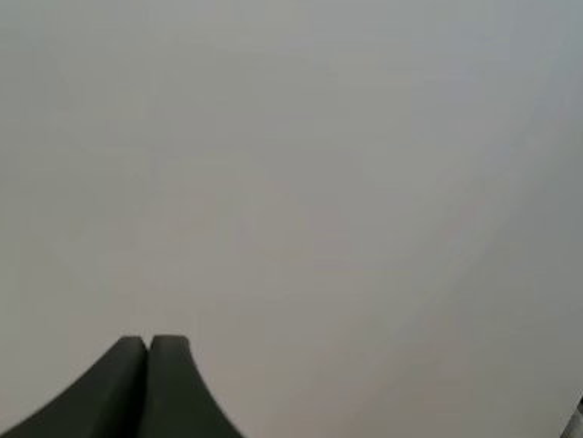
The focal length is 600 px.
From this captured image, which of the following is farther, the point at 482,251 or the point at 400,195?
the point at 482,251

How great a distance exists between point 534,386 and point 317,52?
1.082 ft

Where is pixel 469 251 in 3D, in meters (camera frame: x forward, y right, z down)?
(0.392, 0.111, 0.021)

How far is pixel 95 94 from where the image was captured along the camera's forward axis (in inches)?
10.73

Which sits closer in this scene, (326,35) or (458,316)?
(326,35)

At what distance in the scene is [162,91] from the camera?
28.2cm

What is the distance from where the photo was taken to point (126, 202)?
0.31 m

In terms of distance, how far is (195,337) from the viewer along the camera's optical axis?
36.6 cm

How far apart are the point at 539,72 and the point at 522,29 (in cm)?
2.9

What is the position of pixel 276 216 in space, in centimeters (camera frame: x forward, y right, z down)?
(33.7, -0.9, -0.1)

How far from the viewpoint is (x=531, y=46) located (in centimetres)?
33.0

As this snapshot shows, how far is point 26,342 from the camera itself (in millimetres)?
333

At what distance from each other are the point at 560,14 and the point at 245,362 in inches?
10.68

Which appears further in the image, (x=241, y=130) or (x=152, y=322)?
(x=152, y=322)

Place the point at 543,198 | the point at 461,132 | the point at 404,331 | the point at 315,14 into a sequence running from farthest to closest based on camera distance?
the point at 404,331
the point at 543,198
the point at 461,132
the point at 315,14

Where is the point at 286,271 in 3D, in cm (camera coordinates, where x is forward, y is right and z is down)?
(35.9, -0.4, 3.1)

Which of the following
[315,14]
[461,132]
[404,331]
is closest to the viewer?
[315,14]

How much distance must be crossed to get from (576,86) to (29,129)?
0.30 meters

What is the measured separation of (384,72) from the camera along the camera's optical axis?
1.023 feet

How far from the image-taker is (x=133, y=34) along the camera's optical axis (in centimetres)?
26.4

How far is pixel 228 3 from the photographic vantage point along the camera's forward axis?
0.27 metres

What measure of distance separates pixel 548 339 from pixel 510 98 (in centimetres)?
20.3

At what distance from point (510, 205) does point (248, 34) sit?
0.20 metres
